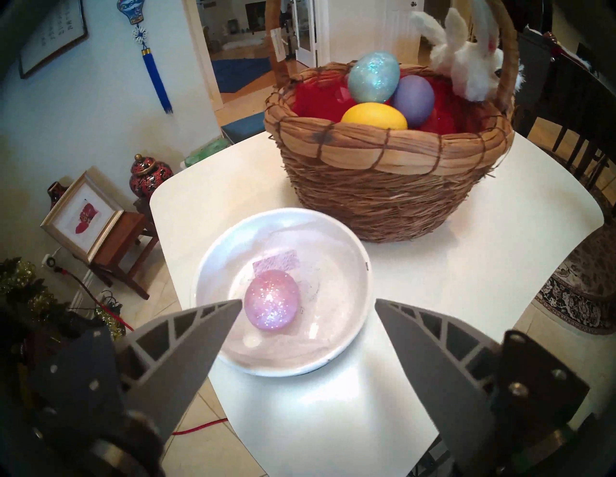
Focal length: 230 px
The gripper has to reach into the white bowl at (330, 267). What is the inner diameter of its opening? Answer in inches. 5.0 in
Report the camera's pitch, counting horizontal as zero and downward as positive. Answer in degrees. 52 degrees
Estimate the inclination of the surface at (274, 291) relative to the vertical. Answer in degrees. 83 degrees
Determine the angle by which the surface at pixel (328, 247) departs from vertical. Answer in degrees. 25 degrees
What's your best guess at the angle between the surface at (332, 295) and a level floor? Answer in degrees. 5 degrees
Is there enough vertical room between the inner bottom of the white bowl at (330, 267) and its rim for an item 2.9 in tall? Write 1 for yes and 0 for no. 0
